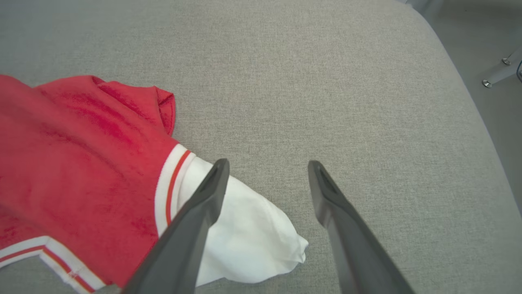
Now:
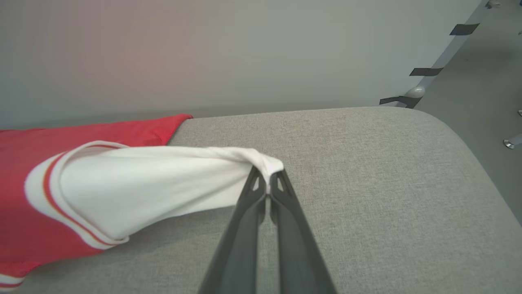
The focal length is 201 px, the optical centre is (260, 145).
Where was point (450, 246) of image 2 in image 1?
[425, 69]
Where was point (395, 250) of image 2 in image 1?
[384, 62]
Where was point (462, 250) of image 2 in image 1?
[434, 73]
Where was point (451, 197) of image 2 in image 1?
[434, 47]
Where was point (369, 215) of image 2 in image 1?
[370, 44]
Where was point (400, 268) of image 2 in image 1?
[386, 71]
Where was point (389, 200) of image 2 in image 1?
[386, 39]
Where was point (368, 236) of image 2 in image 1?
[366, 53]
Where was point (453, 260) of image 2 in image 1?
[426, 76]
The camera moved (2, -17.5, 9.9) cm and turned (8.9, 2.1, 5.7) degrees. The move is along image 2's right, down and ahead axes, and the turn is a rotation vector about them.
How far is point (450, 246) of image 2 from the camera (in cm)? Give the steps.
Match in image 1: (425, 69)
Lens distortion: too large to triangulate
Depth ≈ 18.0 cm
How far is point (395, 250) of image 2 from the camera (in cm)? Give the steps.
Match in image 1: (384, 62)
Lens distortion: small
With the camera's turn undone = (384, 62) rotated by (-8.9, -2.1, -5.7) degrees = (361, 87)
Shift in y = 87 - 250 = -163 px
Pixels from centre = 87 - 145 = -58 px
Depth = (focal length × move down - pixels from centre × move ahead) / shift = (201 × (-17.5) - (-58) × 9.9) / (-163) = (-3517.5 - (-574.2)) / (-163) = -2943.3 / (-163) = 18.1 cm
